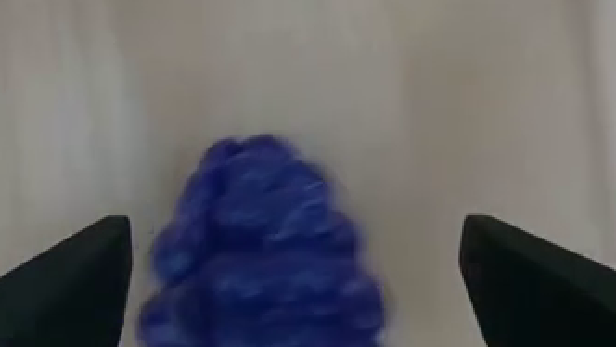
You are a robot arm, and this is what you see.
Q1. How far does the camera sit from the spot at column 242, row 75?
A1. 14.5 cm

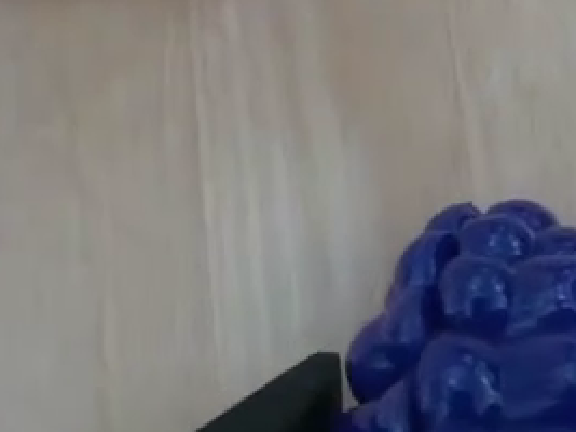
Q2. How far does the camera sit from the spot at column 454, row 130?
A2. 12.5 cm

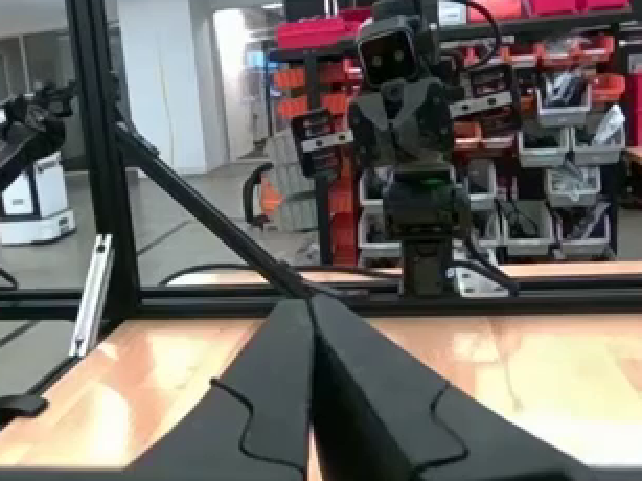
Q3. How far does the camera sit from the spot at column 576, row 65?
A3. 217.5 cm

